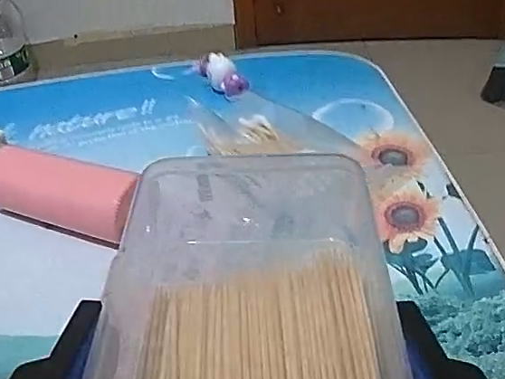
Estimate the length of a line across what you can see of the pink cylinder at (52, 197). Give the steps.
Physical span ≈ 3.3 cm
Edges: (45, 223), (65, 157)
Span in pixels = √((65 - 45)² + (223 - 157)²) = 69 px
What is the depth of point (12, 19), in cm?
153.0
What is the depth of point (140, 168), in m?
0.300
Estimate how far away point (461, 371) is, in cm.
8.7
